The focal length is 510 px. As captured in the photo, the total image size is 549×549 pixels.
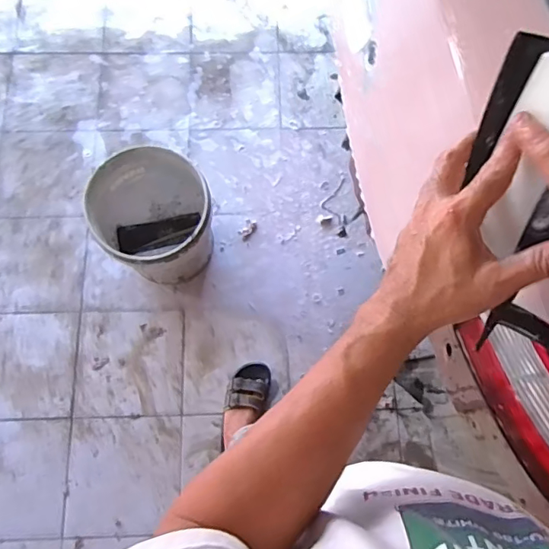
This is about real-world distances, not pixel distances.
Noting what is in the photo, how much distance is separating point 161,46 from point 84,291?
857 millimetres

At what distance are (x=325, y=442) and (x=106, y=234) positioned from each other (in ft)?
3.630

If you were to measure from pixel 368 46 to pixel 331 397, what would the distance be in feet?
1.743

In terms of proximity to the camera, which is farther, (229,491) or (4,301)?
(4,301)

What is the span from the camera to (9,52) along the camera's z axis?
5.700ft

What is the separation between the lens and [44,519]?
1313mm

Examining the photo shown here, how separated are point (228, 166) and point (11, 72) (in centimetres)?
80.5

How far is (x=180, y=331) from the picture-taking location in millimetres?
1470

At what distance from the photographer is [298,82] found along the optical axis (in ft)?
5.592

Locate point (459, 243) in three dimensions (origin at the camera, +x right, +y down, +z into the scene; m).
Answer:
(0.132, -0.022, 0.361)

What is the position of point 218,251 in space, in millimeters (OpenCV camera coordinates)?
(-167, -68, 1536)

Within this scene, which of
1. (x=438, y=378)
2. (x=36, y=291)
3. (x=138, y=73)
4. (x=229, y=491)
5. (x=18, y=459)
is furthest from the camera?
(x=138, y=73)

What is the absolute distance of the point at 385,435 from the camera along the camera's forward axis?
1380mm

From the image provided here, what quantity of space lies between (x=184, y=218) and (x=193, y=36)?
2.501 feet

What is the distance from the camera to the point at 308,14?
1.780 m

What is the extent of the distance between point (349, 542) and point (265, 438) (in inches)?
3.52

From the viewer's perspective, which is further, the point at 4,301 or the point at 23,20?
the point at 23,20

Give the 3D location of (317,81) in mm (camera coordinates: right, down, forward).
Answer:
(145, -641, 1696)

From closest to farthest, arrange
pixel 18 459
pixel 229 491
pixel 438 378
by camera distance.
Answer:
pixel 229 491 < pixel 438 378 < pixel 18 459

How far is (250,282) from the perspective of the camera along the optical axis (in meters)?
1.515

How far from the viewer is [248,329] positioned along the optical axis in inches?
57.48

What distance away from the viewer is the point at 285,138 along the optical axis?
1.657 m

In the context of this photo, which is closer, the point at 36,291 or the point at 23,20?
the point at 36,291
